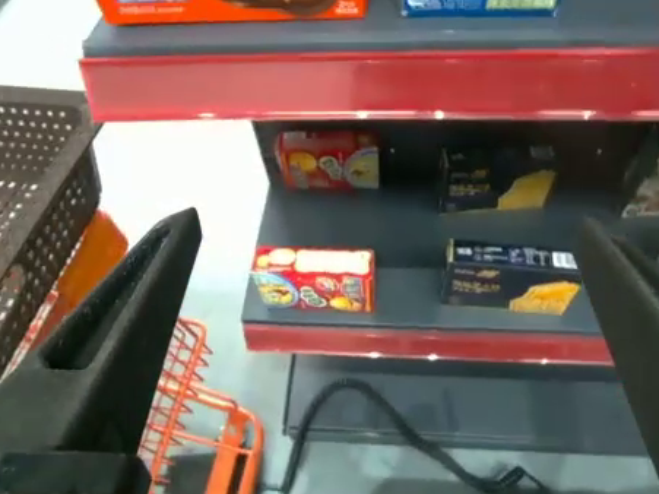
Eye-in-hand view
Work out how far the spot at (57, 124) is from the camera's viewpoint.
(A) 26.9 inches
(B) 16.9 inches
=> (B)
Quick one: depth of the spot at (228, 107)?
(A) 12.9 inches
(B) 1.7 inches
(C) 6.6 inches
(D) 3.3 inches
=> (A)
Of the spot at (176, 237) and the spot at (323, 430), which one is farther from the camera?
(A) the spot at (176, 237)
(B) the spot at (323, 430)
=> (B)
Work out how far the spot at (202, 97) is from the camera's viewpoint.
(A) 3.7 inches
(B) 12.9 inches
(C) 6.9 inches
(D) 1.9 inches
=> (B)
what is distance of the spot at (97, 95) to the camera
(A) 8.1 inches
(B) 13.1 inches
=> (B)
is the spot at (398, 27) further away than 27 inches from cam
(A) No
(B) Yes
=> (A)
